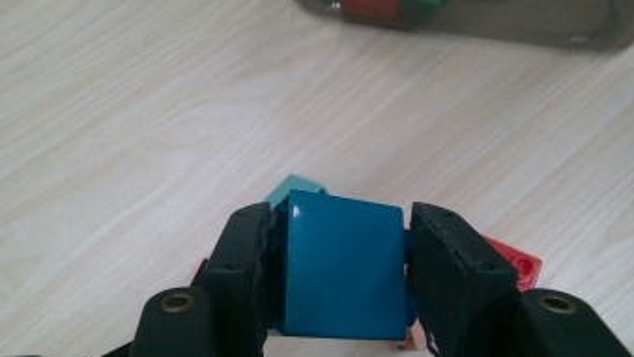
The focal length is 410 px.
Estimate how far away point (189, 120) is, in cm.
22.3
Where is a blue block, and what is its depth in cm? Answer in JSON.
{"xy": [343, 258], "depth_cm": 9.5}
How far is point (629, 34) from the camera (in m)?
0.199
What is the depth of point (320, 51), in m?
0.231
